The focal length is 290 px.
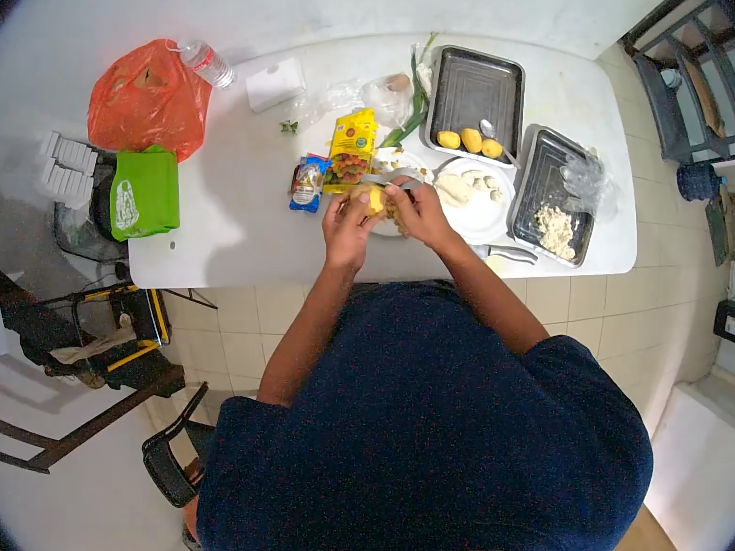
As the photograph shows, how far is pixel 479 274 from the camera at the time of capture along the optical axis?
42.2 cm

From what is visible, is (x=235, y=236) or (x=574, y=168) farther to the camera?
(x=235, y=236)

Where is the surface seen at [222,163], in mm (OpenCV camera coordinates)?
(-444, -343, 769)

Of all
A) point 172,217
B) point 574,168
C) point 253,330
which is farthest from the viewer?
point 253,330

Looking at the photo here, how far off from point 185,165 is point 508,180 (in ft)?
3.12

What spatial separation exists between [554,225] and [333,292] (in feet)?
1.94

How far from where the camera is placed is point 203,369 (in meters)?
1.65

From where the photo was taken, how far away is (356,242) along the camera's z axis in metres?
0.49

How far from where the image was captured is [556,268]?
66.3cm

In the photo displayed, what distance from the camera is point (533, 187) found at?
675mm

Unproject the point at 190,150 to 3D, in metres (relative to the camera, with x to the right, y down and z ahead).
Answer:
(-0.558, -0.393, 0.731)

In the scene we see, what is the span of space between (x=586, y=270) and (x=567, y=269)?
0.06 metres

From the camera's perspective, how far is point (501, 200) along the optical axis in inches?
26.32

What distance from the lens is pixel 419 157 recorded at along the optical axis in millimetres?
687

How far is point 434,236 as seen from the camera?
437mm

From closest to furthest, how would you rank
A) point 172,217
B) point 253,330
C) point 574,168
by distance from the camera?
point 574,168 → point 172,217 → point 253,330

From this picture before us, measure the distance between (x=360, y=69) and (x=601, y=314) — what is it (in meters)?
1.76

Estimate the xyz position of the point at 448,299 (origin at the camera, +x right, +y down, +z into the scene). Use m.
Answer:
(0.125, 0.037, 0.436)

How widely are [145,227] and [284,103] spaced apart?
0.56m

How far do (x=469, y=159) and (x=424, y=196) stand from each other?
0.34 metres

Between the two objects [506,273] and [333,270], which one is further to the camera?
[506,273]

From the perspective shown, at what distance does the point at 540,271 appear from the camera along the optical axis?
0.67m

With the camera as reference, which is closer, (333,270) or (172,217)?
(333,270)
